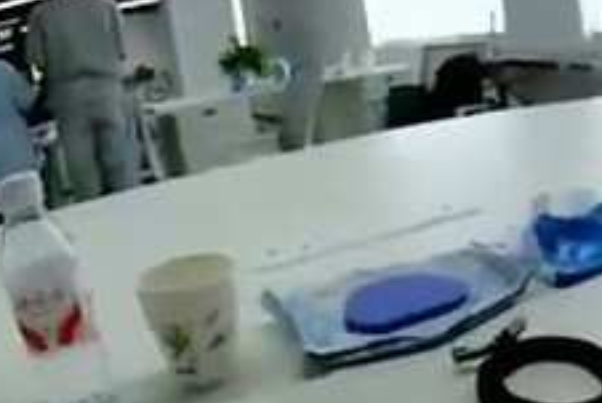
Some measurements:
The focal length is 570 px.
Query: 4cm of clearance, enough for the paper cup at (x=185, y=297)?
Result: no
